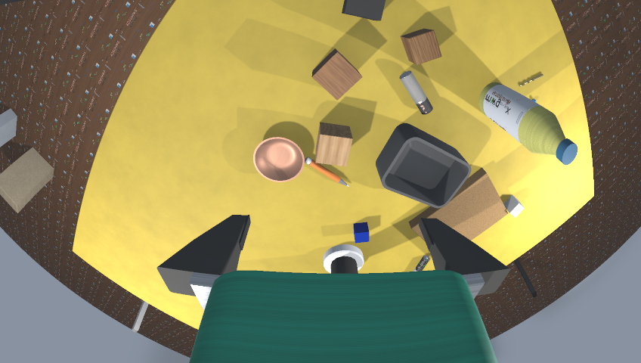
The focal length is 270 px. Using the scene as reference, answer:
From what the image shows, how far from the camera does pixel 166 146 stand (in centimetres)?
43.6

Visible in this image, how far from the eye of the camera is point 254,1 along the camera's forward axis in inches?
12.35

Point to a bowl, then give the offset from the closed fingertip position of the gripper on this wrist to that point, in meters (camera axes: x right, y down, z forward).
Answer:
(278, 159), offset (-0.078, -0.056, 0.318)

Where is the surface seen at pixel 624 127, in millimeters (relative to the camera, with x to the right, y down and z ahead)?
(2640, -469, 1263)

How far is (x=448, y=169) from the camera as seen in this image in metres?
0.466

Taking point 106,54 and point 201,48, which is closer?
point 201,48

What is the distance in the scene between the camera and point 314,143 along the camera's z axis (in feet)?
1.444

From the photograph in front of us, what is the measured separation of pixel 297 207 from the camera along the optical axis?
515 millimetres

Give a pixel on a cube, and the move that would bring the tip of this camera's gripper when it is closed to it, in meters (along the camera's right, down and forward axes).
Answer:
(333,144), offset (0.011, -0.072, 0.256)

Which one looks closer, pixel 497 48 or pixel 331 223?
pixel 497 48

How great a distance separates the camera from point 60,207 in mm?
1681

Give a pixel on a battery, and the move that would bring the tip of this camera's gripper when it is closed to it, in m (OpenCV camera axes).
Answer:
(416, 92), offset (0.132, -0.150, 0.237)

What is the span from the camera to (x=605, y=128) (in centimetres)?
128.9

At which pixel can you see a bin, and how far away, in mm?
[421,166], 463 mm

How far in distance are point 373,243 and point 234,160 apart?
1.098ft

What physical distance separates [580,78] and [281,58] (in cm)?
197.6

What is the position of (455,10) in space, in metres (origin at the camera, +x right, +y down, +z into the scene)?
(0.199, -0.252, 0.315)

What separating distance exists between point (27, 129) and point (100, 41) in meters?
1.202

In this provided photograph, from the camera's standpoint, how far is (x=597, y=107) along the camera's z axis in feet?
3.951

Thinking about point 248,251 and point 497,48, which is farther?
point 248,251

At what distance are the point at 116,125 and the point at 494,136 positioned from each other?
70.6 centimetres

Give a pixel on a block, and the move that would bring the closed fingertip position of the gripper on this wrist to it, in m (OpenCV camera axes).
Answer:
[335,74], offset (0.012, -0.157, 0.199)

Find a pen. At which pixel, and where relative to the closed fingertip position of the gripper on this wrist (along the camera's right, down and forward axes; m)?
(324, 171), offset (-0.001, -0.037, 0.324)
